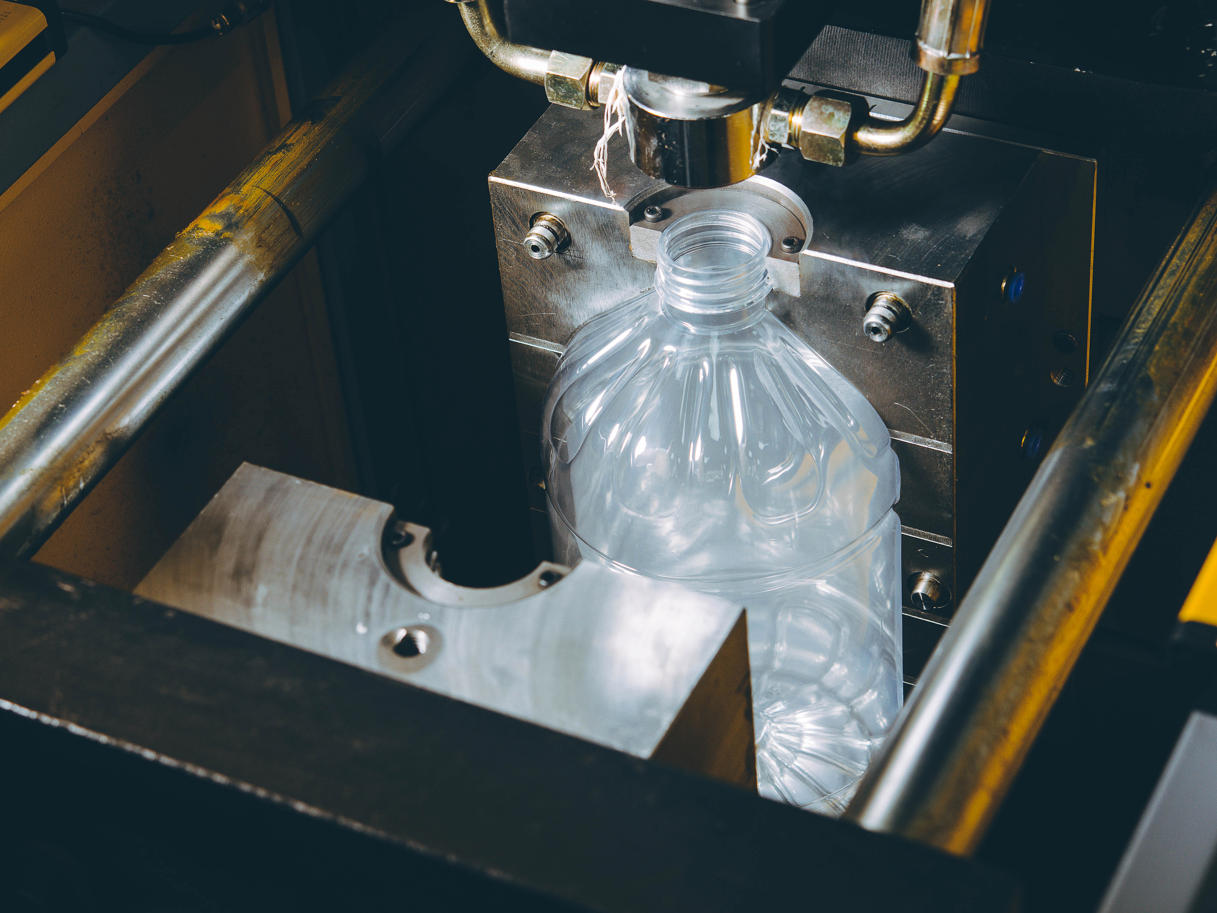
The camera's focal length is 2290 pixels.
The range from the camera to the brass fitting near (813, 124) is 0.988 m.
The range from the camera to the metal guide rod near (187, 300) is 1.043 m.
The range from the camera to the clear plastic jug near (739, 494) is 1.163 m.
